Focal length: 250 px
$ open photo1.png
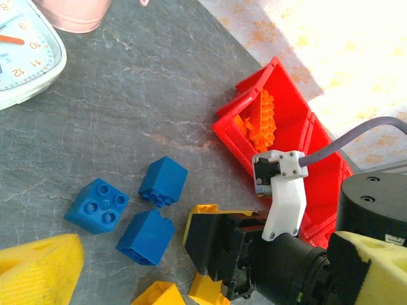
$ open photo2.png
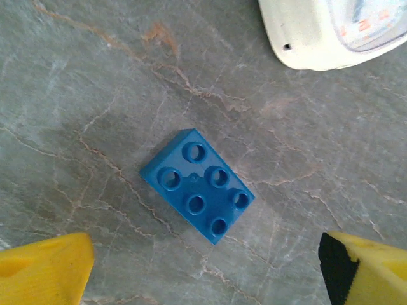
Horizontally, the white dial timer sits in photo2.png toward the right.
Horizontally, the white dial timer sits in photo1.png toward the left.
